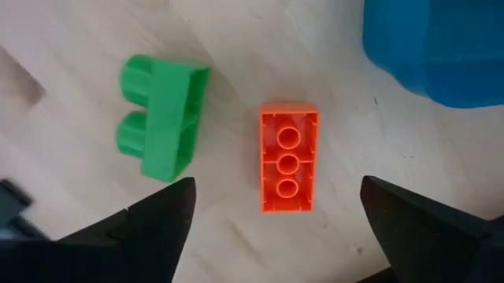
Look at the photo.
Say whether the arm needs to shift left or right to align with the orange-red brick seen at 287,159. Right.
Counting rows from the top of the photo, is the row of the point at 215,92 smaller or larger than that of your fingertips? Smaller.
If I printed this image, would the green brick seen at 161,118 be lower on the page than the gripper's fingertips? No.
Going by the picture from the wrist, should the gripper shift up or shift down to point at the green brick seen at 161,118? Up.
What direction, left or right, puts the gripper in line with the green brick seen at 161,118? Left.
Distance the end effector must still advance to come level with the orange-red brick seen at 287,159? 1.7 inches.
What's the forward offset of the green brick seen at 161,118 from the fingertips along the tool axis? 1.2 inches.
